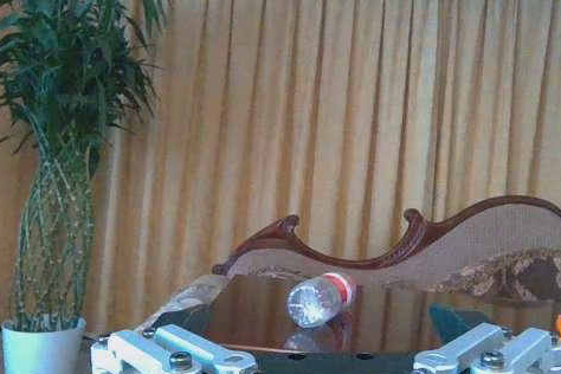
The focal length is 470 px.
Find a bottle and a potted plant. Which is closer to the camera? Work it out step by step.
Bottle: at (322, 296), depth ≈ 63.9 cm
Potted plant: at (66, 69), depth ≈ 189.1 cm
Comparison: 63.9 < 189.1
Answer: bottle
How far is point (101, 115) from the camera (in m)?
1.902
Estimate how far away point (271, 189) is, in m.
2.661
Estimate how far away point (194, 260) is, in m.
2.704
